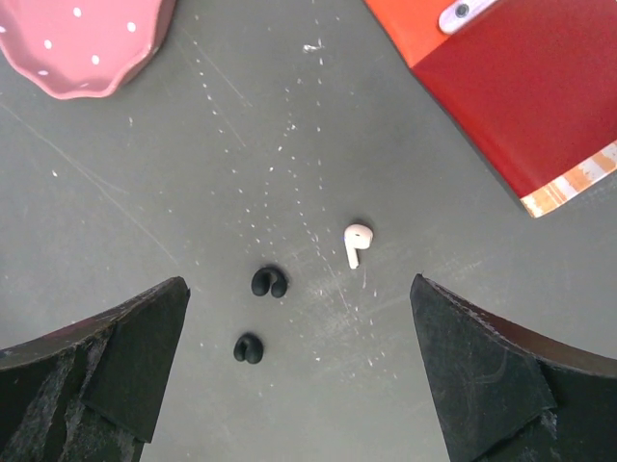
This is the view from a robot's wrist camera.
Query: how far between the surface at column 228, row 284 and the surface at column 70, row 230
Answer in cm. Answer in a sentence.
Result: It comes to 18.2 centimeters.
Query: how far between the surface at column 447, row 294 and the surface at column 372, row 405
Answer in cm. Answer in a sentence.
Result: It comes to 19.7 centimeters.
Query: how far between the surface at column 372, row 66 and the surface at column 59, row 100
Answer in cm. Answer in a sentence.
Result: It comes to 27.4 centimeters.
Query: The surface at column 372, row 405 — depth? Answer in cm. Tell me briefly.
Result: About 28.4 centimeters.
